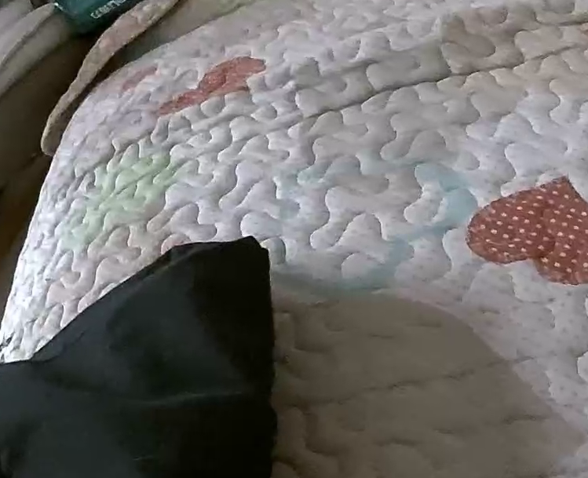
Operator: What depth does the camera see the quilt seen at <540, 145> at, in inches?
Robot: 8.7 in
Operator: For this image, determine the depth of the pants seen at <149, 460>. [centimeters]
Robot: 12.8 cm
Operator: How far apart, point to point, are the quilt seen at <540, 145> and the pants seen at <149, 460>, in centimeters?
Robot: 22.5 cm
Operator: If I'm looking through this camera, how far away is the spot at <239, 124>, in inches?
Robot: 12.4 in
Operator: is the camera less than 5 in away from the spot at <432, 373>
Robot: no
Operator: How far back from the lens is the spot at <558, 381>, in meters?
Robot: 0.154 m
